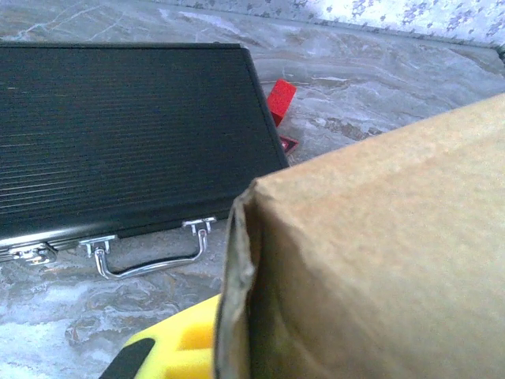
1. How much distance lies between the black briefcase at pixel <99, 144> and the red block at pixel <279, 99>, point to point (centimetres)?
22.9 cm.
